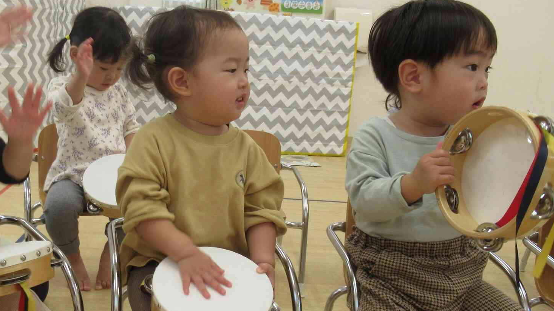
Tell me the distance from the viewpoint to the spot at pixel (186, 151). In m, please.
It's roughly 1.012 m from the lens.

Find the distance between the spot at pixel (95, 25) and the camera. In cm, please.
141.9 cm or so.

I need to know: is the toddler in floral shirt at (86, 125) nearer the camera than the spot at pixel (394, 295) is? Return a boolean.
False

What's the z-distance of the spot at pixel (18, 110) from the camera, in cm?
The camera is 93.6 cm from the spot at pixel (18, 110).

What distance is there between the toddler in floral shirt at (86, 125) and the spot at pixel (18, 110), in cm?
Roughly 52.8 cm.

